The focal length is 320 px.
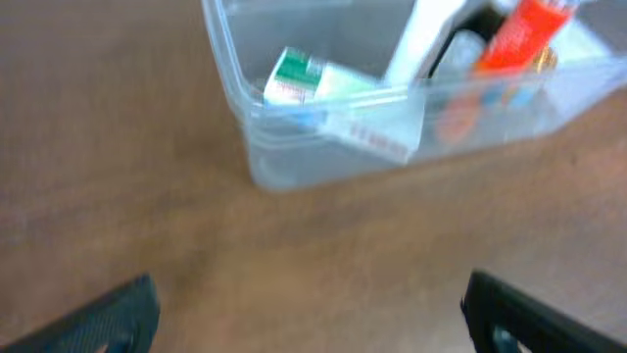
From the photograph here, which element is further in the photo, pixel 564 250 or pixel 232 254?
pixel 564 250

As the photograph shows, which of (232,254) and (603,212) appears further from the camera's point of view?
(603,212)

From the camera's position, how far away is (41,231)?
19.6cm

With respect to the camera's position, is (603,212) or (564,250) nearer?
(564,250)

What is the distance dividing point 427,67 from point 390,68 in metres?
0.032

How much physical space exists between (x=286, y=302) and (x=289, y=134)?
0.340 feet

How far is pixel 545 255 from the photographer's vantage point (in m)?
0.236

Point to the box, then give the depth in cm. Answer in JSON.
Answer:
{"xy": [304, 83], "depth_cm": 24.1}

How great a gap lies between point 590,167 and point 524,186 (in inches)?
3.18

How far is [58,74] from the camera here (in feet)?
0.856

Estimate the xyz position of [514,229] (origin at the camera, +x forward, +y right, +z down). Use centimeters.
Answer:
(24.4, 15.5, 4.1)

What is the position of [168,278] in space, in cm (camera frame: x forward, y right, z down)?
(19.3, -9.0, 6.2)

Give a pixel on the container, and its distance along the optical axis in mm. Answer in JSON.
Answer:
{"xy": [294, 162], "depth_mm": 198}

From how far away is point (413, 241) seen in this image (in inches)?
8.98

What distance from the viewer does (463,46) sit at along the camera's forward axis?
0.820 ft

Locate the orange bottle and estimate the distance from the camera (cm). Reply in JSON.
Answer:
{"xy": [519, 34], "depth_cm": 19.0}

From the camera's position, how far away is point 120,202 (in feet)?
0.698

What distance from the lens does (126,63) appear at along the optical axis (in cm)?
27.7

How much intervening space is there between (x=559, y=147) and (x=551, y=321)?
30.0 cm

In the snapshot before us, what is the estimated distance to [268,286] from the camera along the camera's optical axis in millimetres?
199
